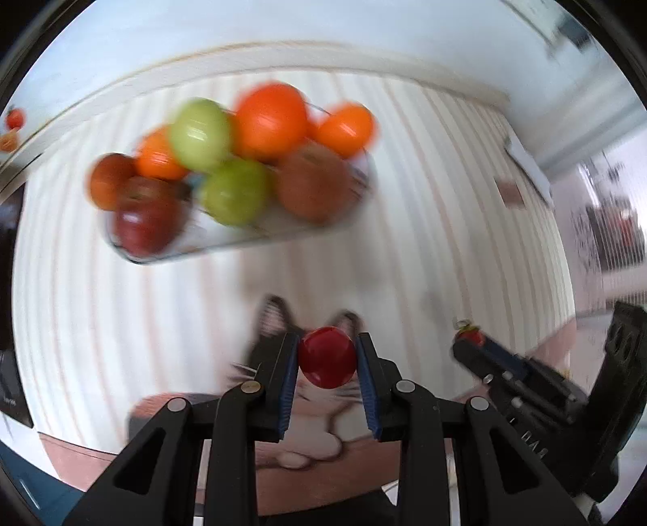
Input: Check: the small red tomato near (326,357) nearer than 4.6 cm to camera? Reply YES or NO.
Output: NO
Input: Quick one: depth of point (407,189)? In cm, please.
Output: 26.4 cm
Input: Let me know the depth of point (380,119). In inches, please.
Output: 11.1 in
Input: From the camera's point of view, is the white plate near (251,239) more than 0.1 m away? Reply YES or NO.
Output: YES
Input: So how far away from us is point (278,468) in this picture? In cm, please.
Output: 18.0 cm
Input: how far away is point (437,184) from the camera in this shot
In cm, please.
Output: 27.7 cm
